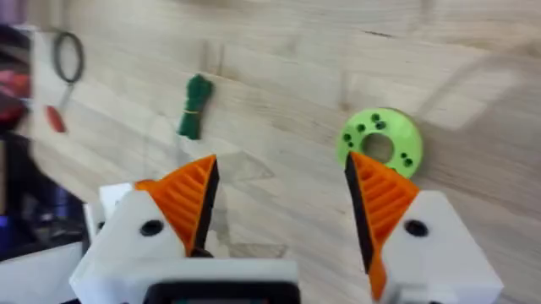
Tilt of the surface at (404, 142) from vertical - 88 degrees
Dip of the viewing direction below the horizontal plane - 57 degrees
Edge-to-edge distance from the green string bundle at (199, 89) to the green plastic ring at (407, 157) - 8 inches
